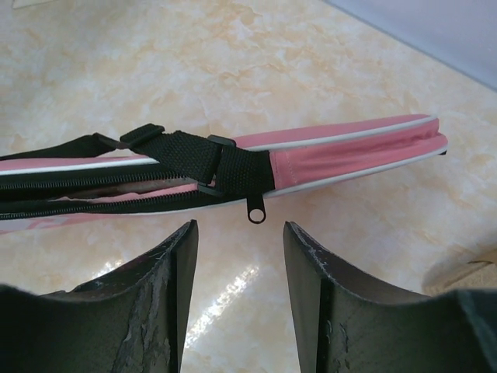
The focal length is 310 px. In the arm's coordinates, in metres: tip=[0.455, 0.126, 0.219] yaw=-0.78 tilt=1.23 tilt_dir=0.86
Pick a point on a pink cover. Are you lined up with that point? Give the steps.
Pink cover: at (297, 165)
Spot straight below the gripper: (275, 270)
Offset right in the image ≈ 0.030 m
Offset up in the image ≈ 0.025 m
Image right, in the arm's axes = (cos(yaw), sin(yaw)) = (cos(-0.78), sin(-0.78)) = (0.711, -0.703)
Image up, in the arm's axes = (-sin(yaw), cos(yaw)) = (0.703, 0.711)
Move = offset right * image right + offset up * image up = 0.030 * (0.711, -0.703) + 0.025 * (0.703, 0.711) = (0.039, -0.003) m
Target = tip + move = (0.455, 0.126) + (0.039, -0.003) = (0.494, 0.123) m
Length of the move = sqrt(0.039^2 + (-0.003)^2) = 0.039 m
Lined up (within 0.02 m)? 0.039 >= 0.02, so no
